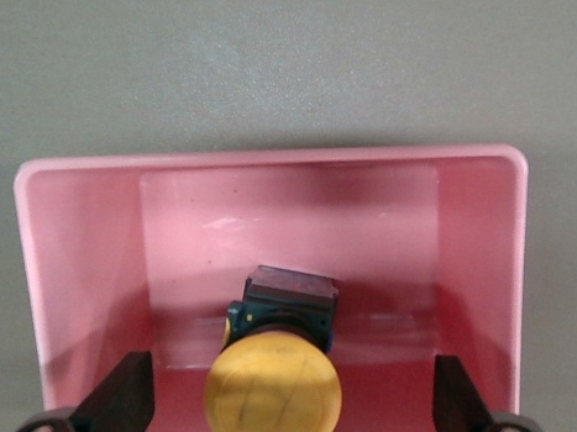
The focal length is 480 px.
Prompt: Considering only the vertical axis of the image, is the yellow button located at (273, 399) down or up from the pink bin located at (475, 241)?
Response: Down

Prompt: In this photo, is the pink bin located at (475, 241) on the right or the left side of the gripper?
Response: Right

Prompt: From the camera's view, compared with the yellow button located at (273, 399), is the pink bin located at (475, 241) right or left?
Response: Right

